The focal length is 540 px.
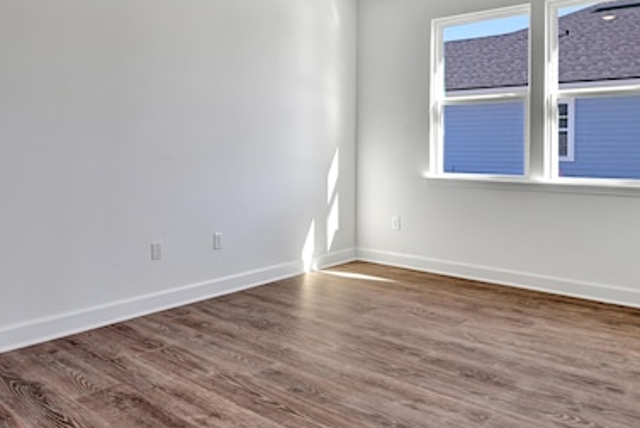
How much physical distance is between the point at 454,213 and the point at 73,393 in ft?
11.3

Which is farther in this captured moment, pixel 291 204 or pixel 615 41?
pixel 291 204

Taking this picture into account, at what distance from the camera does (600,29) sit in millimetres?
4083

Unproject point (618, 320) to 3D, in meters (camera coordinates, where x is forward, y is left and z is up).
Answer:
(3.79, -1.95, -0.68)

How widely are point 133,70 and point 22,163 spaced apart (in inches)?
36.9

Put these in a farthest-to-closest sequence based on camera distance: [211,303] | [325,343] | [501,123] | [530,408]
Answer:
[501,123] → [211,303] → [325,343] → [530,408]

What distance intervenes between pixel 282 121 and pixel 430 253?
1.81m

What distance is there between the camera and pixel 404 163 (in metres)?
5.11

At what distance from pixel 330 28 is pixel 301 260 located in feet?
7.15

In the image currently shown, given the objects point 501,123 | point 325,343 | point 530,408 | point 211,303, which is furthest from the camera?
point 501,123

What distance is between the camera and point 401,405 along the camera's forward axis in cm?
246

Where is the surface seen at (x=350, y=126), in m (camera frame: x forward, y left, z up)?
(5.32, -0.29, 0.87)

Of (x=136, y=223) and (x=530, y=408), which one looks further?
(x=136, y=223)

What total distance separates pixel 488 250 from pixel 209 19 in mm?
2950

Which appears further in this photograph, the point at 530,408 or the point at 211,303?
the point at 211,303

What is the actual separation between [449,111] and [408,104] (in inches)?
14.8

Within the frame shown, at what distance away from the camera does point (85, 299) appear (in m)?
3.27

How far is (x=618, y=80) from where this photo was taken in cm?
403

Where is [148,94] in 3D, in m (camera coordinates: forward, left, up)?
(3.50, 1.15, 0.81)

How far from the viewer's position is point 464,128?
4813 mm

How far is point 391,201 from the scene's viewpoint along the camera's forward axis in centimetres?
523

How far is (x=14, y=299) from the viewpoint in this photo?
2.93m

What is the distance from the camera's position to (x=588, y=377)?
112 inches
